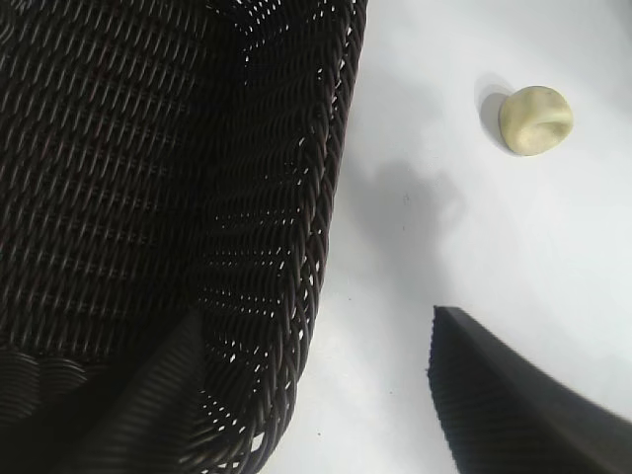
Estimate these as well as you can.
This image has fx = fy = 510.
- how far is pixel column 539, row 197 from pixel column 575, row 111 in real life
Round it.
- That's roughly 12 centimetres.
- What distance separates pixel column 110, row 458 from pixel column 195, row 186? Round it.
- Around 27 centimetres.
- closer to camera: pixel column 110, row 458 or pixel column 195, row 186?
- Pixel column 110, row 458 is nearer.
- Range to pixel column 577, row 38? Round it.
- 57 centimetres or so.
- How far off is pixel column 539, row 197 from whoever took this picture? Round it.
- 49 centimetres or so.
